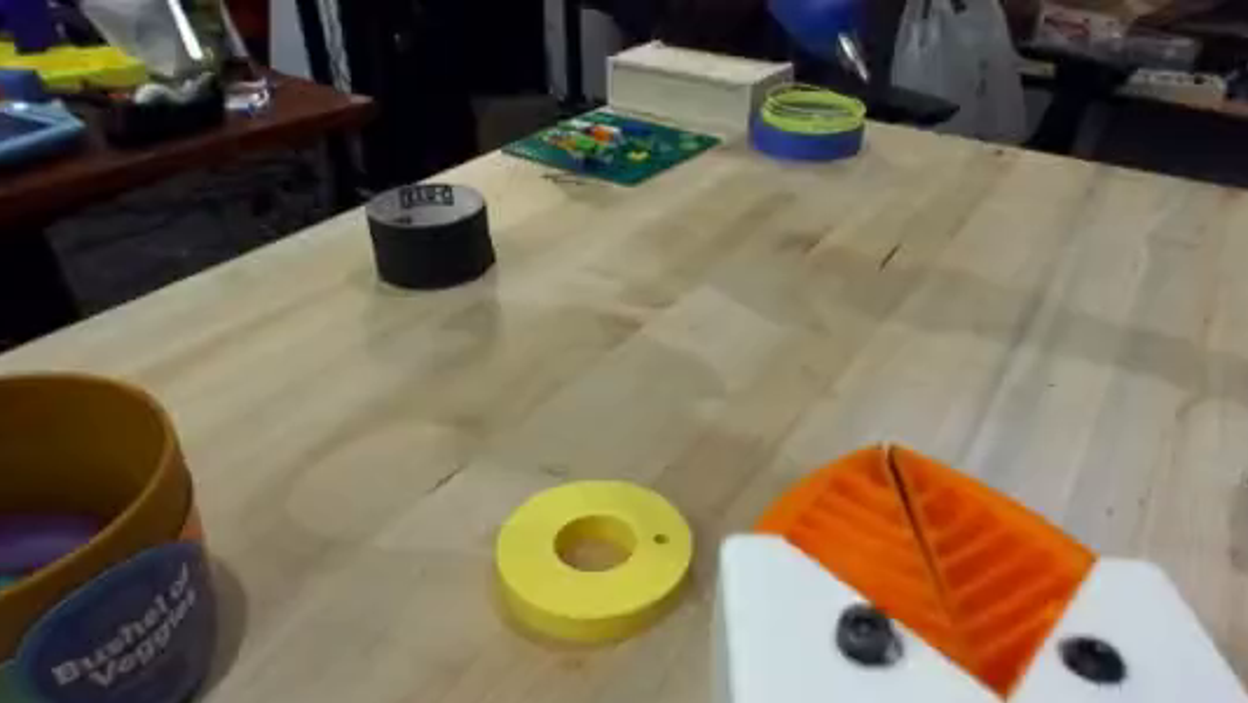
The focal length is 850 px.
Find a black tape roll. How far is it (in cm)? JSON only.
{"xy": [432, 230], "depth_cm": 59.4}
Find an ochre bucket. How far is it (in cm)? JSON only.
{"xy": [71, 652], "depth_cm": 26.9}
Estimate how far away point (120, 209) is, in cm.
298.2
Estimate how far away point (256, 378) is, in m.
0.518
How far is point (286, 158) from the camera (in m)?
3.428
